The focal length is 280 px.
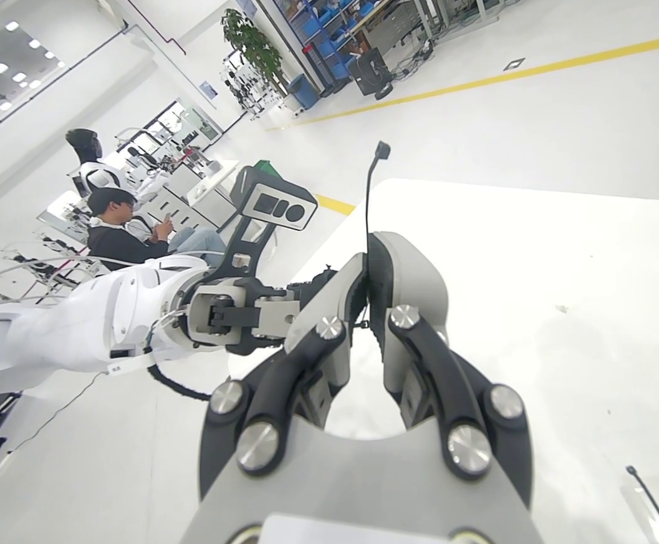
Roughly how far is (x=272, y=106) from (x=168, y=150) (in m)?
1.991

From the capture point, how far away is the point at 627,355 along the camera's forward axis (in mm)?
236

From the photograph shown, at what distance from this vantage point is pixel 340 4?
3.581 meters

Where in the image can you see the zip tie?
(367, 204)

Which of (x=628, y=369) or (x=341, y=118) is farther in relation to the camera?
(x=341, y=118)

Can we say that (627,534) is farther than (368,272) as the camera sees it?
Yes

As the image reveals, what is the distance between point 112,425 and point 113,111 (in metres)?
5.051

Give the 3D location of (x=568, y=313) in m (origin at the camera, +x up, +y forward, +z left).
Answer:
(-0.047, 0.284, -0.272)

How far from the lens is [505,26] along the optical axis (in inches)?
88.18

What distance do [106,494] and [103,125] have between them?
5.407m

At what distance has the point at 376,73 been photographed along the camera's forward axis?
3.079 metres

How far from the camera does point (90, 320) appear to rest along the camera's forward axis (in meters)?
0.341

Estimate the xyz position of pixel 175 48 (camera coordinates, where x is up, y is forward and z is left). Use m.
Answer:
(3.899, 4.919, 2.616)

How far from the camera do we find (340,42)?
3.694 m

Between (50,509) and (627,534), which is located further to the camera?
(50,509)

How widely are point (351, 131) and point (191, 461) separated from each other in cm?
312.2

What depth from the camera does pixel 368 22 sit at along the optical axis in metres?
3.213

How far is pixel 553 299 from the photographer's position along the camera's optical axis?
0.988 ft
